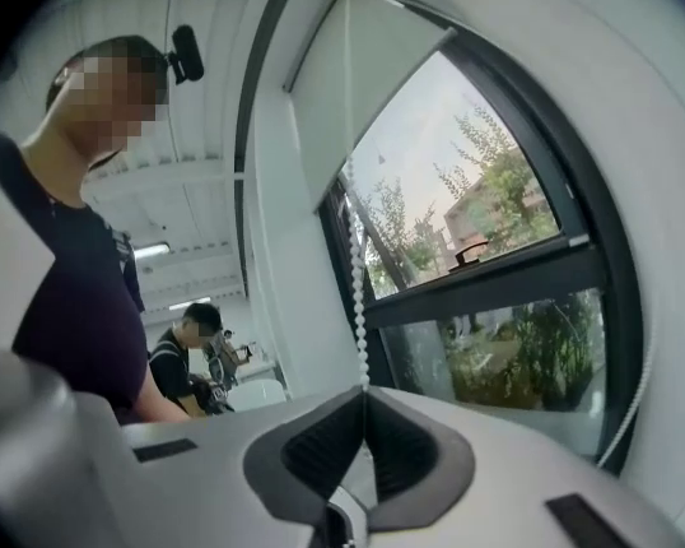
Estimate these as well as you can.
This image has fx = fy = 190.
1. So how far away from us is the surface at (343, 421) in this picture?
About 8 centimeters.
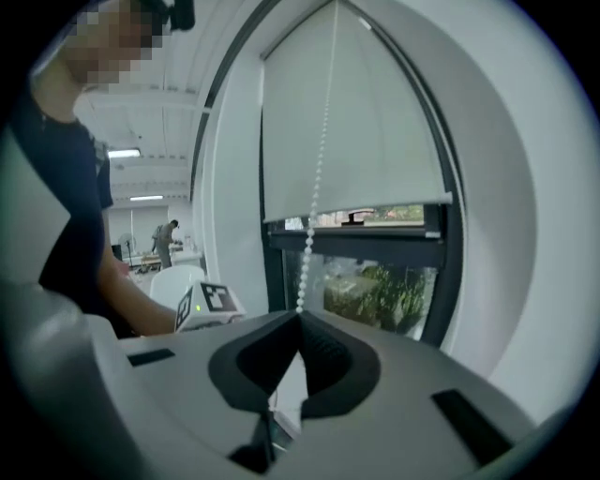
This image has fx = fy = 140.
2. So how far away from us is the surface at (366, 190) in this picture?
About 33 centimeters.
